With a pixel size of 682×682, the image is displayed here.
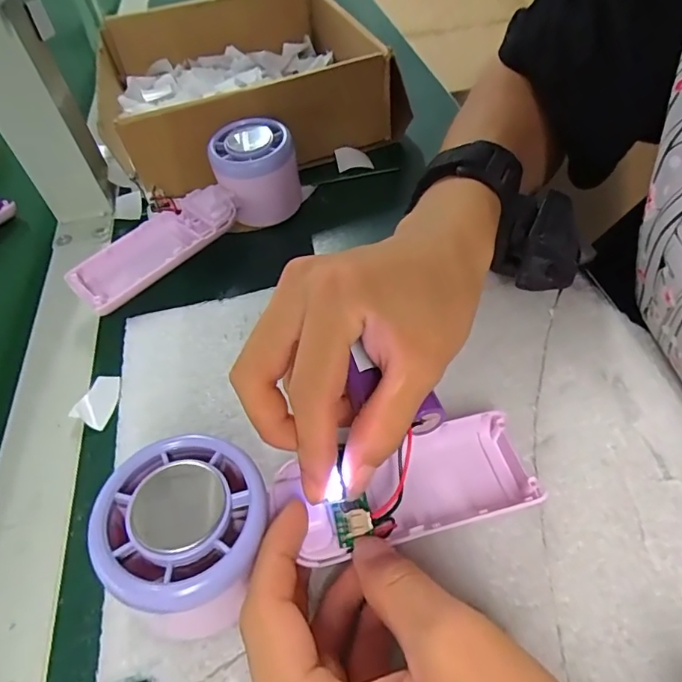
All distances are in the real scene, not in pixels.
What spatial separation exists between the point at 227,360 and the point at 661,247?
22.0cm

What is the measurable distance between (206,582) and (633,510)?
0.554 feet

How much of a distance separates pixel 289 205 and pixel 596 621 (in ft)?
0.924

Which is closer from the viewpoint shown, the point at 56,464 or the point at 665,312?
the point at 665,312

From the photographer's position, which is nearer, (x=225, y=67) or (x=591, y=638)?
(x=591, y=638)

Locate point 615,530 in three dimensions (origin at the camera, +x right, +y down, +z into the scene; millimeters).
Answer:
(111, 75, 206)

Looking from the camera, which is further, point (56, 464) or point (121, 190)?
point (121, 190)

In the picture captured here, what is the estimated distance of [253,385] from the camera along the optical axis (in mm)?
195

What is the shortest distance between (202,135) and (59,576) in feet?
0.898

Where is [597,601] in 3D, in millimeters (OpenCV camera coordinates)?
(96, 96, 194)

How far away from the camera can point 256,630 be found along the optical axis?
149 millimetres

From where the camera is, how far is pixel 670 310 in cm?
22.4

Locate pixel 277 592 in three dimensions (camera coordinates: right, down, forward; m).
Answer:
(-0.018, 0.074, 0.157)

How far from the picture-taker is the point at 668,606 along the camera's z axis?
19.0 centimetres

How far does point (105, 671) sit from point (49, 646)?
1.31 inches

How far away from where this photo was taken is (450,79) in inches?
31.66

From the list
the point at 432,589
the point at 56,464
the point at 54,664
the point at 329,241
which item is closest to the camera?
the point at 432,589

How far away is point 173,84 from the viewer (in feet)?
1.440

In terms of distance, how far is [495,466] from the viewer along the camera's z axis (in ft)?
0.743

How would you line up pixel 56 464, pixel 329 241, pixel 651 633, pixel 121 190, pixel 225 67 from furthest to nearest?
1. pixel 225 67
2. pixel 121 190
3. pixel 329 241
4. pixel 56 464
5. pixel 651 633

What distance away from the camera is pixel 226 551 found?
0.550ft

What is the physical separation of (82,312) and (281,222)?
0.140 m

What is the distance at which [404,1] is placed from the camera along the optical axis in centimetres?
77.9
